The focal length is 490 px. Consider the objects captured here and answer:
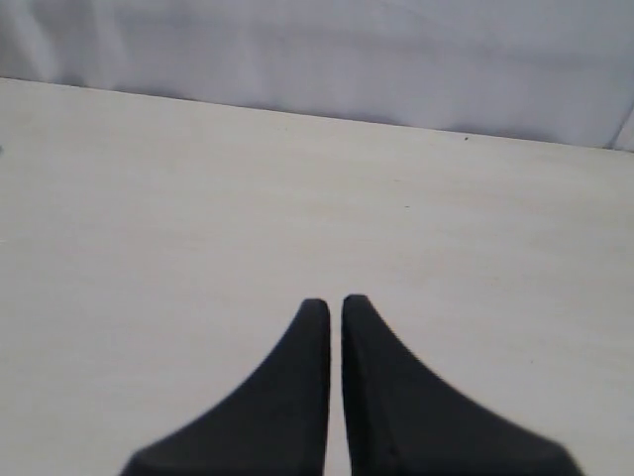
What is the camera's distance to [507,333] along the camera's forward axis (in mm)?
383

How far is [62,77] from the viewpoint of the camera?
0.760 metres

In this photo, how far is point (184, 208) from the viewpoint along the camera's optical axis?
1.594 ft

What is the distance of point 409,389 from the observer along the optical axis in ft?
0.243

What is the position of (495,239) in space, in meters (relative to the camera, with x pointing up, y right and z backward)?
(-0.021, 0.179, -0.488)

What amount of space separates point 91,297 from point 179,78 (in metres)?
0.457

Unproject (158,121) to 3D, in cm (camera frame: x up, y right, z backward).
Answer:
(12.7, -20.8, -64.5)

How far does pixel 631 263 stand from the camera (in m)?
0.475

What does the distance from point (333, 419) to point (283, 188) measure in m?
0.271

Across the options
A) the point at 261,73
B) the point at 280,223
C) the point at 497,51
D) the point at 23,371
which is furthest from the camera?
the point at 261,73

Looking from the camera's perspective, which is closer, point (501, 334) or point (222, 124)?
point (501, 334)

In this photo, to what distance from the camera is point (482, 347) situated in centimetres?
36.9

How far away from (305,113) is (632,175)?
0.450 metres

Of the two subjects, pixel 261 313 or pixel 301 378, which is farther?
pixel 261 313

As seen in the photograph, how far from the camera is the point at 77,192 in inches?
19.29

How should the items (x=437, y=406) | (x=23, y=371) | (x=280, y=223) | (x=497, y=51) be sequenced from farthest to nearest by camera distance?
(x=497, y=51), (x=280, y=223), (x=23, y=371), (x=437, y=406)

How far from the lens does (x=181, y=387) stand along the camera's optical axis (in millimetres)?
318

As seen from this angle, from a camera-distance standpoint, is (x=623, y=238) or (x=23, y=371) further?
(x=623, y=238)

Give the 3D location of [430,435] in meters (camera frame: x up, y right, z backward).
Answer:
(-0.026, 0.014, -0.059)

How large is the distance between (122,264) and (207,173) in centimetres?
16.8

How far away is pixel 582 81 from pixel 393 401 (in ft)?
2.304

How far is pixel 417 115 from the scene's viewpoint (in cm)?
71.5

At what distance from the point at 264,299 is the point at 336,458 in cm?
13.2
